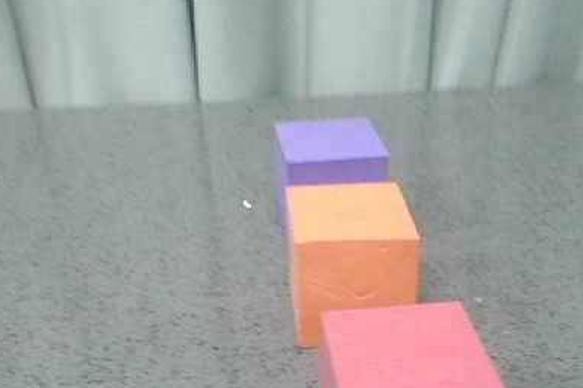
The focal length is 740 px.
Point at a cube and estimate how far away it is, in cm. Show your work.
Position in the image: (353, 235)
Edge pixels: (291, 266), (418, 261)
Span in the image = √((418 − 291)² + (266 − 261)²) = 127 px
True span ≈ 6.1 cm
Distance = focal length × true span / span in the image = 740 × 6.1 / 127 = 35.5 cm
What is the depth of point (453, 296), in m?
0.42
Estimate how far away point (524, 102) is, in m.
0.67
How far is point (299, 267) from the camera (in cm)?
35.5
